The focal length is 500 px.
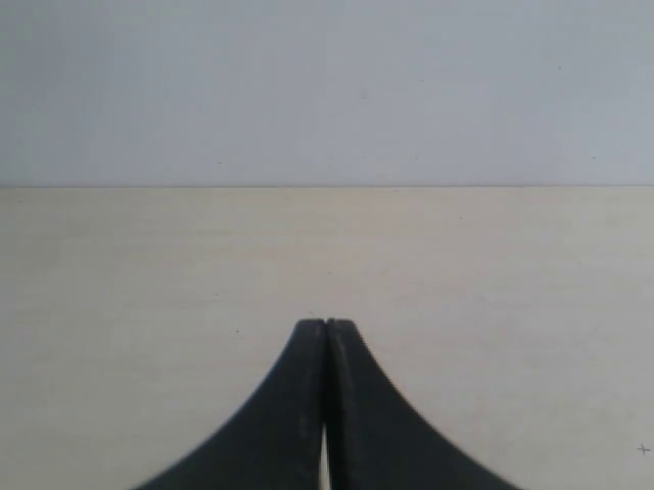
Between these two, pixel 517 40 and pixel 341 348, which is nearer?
pixel 341 348

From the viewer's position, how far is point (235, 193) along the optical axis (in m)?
0.627

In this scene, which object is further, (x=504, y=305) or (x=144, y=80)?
(x=144, y=80)

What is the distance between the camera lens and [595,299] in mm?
511

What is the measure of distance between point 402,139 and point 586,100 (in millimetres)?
230

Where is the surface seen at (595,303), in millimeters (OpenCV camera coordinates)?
(269, 81, 505)

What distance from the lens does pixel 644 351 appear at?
1.498 ft

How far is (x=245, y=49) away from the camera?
53.8 centimetres

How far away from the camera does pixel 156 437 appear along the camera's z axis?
35.6 centimetres

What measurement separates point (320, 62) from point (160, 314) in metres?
0.314

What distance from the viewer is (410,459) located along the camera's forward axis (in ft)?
0.213

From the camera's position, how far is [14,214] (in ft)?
1.826

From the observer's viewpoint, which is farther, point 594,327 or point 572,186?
point 572,186

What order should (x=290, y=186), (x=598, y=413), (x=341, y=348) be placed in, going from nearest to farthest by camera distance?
1. (x=341, y=348)
2. (x=598, y=413)
3. (x=290, y=186)

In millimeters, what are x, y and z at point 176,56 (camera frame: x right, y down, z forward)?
(-157, -175, 533)

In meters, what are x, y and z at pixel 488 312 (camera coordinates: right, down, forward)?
(0.157, 0.087, 0.483)

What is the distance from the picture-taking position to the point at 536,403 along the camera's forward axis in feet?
1.320

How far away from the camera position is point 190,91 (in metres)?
0.558

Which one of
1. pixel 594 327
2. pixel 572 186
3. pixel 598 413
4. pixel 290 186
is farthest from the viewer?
pixel 572 186

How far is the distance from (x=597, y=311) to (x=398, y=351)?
0.213 m

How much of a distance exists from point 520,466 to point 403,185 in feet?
1.260

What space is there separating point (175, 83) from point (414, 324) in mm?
358

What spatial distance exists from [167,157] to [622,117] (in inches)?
22.58
